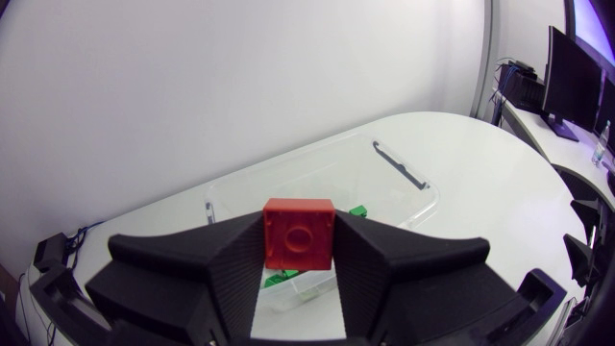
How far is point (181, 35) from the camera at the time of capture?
37.0 centimetres

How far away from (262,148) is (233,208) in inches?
12.30

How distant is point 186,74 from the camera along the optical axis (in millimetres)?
426

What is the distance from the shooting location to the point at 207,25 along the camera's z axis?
0.385 metres

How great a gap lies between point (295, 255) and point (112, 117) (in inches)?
21.67

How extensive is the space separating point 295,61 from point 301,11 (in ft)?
0.443

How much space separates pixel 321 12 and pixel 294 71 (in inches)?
7.00

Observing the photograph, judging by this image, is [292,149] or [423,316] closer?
[423,316]

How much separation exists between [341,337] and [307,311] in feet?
0.240

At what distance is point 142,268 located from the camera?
38 mm

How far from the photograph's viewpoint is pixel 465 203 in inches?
15.80

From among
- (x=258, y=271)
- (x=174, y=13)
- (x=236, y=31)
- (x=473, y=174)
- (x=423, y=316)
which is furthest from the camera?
(x=473, y=174)

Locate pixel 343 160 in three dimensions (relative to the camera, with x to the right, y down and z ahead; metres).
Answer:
(0.078, 0.007, 0.370)

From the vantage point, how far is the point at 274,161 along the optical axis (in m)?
0.623

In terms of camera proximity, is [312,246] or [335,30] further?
[335,30]

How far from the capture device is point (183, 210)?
502 mm

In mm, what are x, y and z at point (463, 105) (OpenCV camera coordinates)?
(1033, -322, 1049)

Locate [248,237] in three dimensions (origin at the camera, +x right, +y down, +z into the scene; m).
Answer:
(-0.017, 0.028, 0.070)

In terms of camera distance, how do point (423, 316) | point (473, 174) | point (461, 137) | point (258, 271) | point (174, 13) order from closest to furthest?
1. point (423, 316)
2. point (258, 271)
3. point (174, 13)
4. point (473, 174)
5. point (461, 137)

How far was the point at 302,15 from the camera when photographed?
461 millimetres

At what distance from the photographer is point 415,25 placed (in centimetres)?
60.7

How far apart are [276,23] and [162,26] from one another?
0.870ft

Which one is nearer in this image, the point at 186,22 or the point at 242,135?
the point at 186,22
